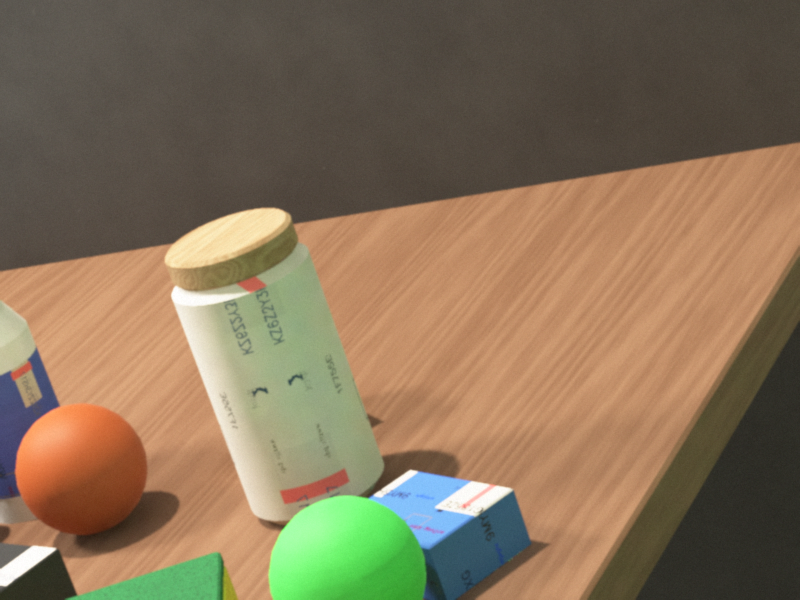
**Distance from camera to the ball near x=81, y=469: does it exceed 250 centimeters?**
No

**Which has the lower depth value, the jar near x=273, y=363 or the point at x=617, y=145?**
The jar near x=273, y=363

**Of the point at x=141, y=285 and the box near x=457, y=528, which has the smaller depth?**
The box near x=457, y=528

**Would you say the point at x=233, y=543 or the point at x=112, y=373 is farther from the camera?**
The point at x=112, y=373

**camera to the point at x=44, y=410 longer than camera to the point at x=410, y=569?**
Yes

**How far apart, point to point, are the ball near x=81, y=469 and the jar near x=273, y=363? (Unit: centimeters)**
13 centimeters

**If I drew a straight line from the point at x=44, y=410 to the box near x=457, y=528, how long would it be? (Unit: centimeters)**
32 centimeters

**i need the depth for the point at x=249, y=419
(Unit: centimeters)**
124 centimeters

